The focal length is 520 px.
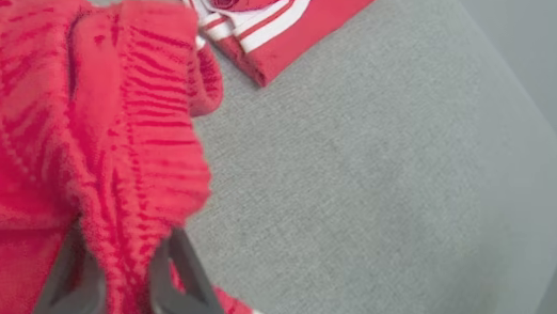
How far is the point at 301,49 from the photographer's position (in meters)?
0.35

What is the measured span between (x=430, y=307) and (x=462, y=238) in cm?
7.0

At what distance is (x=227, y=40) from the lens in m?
0.31

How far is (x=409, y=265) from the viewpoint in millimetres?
344

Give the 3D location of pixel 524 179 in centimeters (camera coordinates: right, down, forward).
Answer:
(19.2, 2.0, 48.0)

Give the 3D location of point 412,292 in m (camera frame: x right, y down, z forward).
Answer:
(0.077, 0.081, 0.338)

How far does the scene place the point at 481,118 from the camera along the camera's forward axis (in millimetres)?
482

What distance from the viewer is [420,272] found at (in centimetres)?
35.0

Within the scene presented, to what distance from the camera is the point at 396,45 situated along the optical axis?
0.45 m

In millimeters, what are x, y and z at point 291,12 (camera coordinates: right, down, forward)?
(7, -92, 353)

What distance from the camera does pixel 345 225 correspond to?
1.044 feet

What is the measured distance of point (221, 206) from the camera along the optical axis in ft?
0.87

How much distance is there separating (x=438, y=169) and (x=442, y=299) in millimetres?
97

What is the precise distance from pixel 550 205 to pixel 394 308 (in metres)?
0.23

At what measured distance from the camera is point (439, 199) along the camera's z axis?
396mm

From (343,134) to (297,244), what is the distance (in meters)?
0.09
